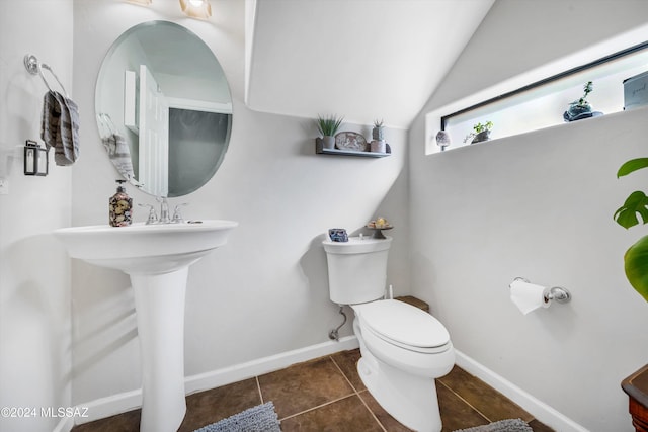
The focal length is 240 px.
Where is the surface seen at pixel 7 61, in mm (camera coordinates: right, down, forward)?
(-1053, -516, 813)

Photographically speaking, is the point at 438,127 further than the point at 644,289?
Yes

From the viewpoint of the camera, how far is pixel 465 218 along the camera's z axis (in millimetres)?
1531

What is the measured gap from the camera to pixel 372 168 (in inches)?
71.1

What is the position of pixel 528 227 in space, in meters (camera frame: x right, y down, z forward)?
(1.03, 0.06, 1.24)

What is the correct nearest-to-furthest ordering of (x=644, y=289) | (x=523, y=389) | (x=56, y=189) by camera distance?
(x=644, y=289) → (x=56, y=189) → (x=523, y=389)

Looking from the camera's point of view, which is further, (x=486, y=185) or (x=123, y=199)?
(x=486, y=185)

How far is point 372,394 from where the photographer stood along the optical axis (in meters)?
1.35

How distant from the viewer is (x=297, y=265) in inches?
63.5

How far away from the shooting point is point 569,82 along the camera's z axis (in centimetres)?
124

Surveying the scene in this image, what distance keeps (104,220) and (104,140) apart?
391 mm

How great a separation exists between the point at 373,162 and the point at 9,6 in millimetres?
1755

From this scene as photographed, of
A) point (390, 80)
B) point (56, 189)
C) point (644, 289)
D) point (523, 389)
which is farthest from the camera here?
point (390, 80)

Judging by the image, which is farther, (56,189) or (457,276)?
(457,276)

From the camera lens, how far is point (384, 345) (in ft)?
3.79

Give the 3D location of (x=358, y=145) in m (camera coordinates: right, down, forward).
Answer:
(0.24, -0.50, 1.71)

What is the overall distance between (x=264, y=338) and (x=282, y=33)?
171 cm

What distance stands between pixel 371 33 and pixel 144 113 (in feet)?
4.25

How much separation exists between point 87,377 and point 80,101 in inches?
52.5

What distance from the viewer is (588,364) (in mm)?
1044

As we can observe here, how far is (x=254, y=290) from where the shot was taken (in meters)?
1.51

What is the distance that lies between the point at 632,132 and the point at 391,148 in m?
1.18

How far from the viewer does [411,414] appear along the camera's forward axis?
3.78 ft
